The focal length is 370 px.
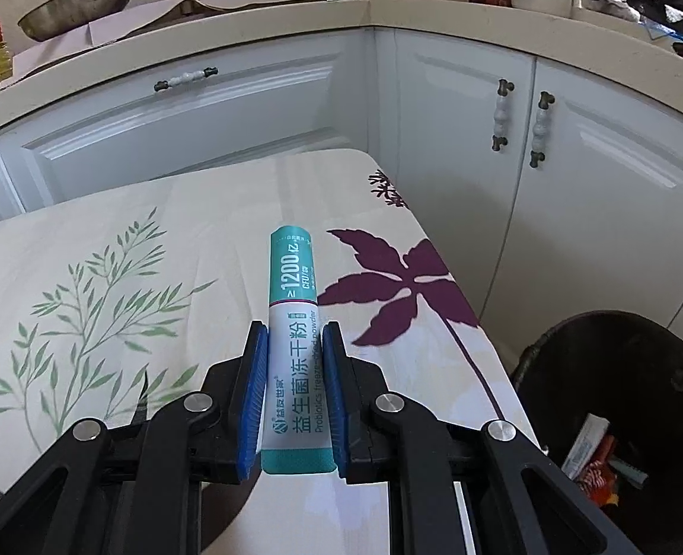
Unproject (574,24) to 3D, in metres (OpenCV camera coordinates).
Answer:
(0.300, -0.292, 0.298)

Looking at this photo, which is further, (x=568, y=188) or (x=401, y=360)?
(x=568, y=188)

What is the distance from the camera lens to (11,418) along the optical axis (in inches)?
6.24

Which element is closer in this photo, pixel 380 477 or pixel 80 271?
pixel 380 477

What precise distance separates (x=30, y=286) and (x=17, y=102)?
408mm

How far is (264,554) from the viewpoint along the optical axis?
128 mm

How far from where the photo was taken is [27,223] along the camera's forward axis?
0.349 metres

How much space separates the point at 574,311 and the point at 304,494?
1.816ft

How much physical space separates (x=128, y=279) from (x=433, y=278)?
0.777ft

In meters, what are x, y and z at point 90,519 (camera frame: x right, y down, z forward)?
(-0.042, 0.045, 0.043)

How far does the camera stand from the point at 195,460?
0.064 m

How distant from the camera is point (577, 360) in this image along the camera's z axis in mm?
312

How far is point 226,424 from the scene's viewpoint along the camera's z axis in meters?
0.074

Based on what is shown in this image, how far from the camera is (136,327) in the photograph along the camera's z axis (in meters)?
0.227

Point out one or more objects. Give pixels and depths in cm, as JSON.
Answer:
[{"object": "black trash bin", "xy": [562, 335], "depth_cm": 29.8}]

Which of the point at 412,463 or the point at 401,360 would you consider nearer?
the point at 412,463

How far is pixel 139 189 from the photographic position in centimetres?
38.2

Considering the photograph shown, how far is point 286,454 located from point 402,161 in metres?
0.789
